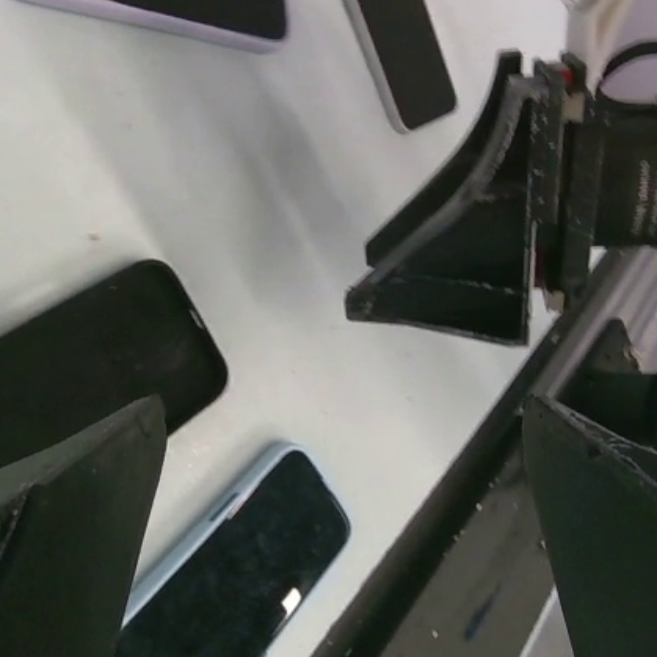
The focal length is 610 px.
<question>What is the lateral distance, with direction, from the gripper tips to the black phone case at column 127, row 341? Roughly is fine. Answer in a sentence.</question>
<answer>The horizontal offset in the image from the tool tip to the black phone case at column 127, row 341 is 10 cm to the left.</answer>
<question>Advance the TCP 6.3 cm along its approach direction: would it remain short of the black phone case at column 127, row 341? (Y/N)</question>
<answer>Y</answer>
